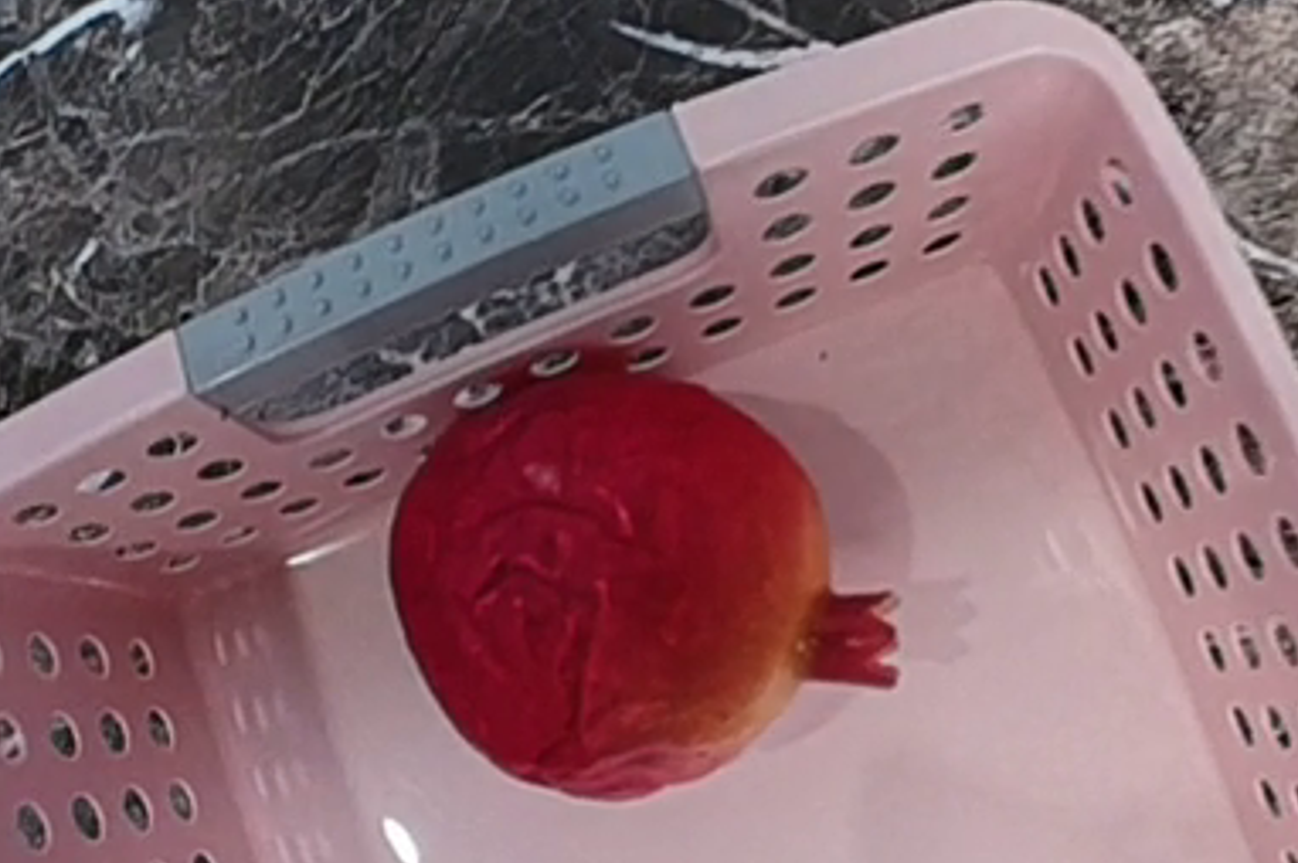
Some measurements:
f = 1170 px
Give me the range from the camera to the red fruit at pixel (609, 589). Round it. Answer: 16 cm
Can the camera see the basket right now? Write 1 for yes and 0 for no. Answer: 1
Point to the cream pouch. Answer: can't see any cream pouch
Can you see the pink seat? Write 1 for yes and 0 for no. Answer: 0
